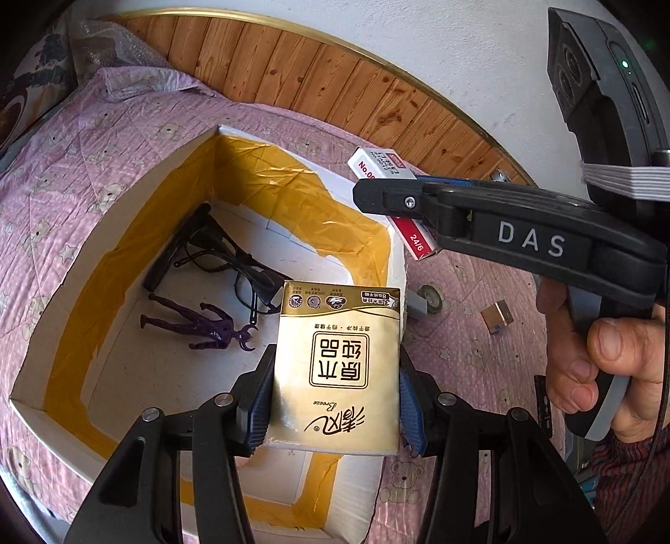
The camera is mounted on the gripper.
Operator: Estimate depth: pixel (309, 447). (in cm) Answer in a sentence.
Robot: It's roughly 8.9 cm from the lens.
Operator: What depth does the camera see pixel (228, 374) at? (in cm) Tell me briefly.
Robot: Depth: 22.1 cm.
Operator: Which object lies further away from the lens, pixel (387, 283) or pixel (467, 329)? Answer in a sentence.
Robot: Pixel (467, 329) lies farther out.
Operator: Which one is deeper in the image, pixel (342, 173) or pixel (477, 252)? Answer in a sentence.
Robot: Pixel (342, 173) is the farther one.
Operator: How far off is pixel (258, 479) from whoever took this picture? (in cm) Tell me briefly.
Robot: 18.0 cm, roughly.
